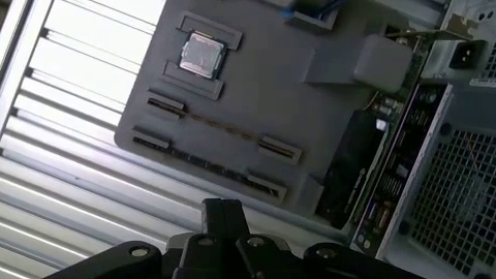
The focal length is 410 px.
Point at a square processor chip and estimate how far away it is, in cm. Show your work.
Position in the image: (203, 53)
Opposite edges: (183, 48), (220, 62)
Size in pixels = √((220 - 183)² + (62 - 48)²) = 40 px
True size ≈ 3.4 cm
Depth = focal length × true size / size in pixels = 410 × 3.4 / 40 = 34.9 cm
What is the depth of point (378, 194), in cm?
36.0
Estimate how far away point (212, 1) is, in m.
0.369
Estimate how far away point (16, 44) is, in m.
0.381
